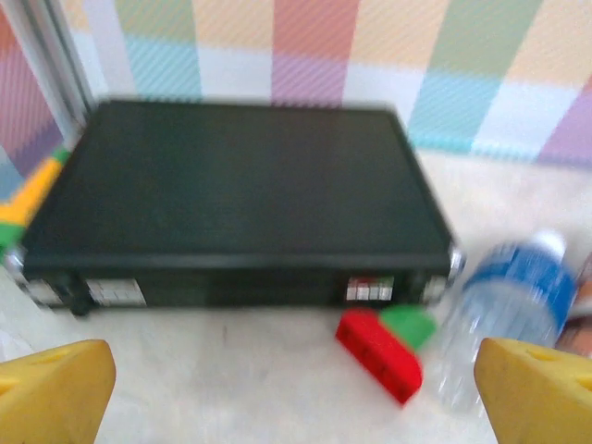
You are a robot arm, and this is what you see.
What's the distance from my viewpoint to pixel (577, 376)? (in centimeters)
6.9
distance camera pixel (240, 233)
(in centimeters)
23.9
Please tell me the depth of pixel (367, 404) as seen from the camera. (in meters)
0.235
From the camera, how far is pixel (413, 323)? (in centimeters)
24.5
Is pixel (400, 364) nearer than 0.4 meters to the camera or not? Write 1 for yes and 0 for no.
1
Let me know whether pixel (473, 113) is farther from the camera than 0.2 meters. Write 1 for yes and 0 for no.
1
